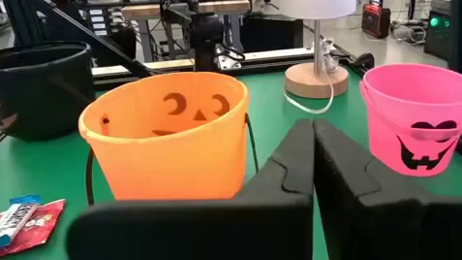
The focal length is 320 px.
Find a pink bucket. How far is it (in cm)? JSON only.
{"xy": [419, 116], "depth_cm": 37.5}
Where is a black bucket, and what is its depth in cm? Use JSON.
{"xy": [29, 85], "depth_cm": 47.8}
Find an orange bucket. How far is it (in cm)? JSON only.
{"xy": [164, 144], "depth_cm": 27.9}
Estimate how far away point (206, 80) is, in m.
0.429
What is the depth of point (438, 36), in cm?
345.2
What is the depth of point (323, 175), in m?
0.086
